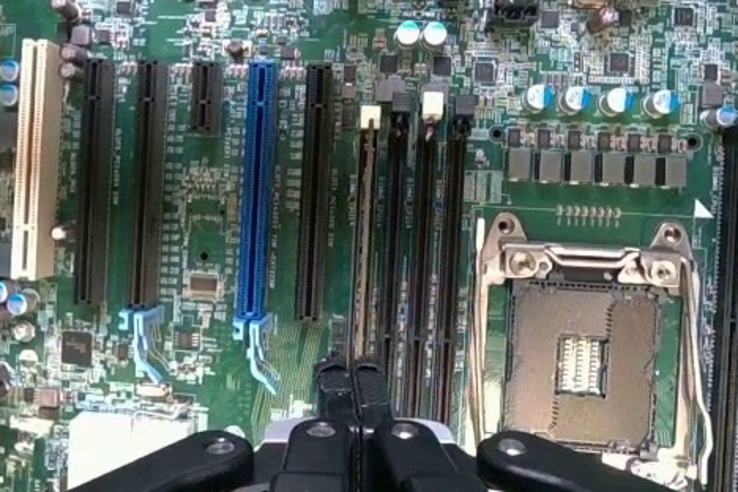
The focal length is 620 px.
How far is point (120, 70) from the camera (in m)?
0.231
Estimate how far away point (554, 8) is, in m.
0.216
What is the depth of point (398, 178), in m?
0.216
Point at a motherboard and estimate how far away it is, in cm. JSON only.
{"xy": [205, 278], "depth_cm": 22.8}
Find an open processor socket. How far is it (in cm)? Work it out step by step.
Location: (585, 349)
Opposite edges: (470, 343), (699, 356)
Size in the image = sqrt((699 - 470)^2 + (356 - 343)^2) = 229 px
True size: about 7.5 cm
Distance = focal length * true size / size in the image = 620 * 7.5 / 229 = 20.3 cm
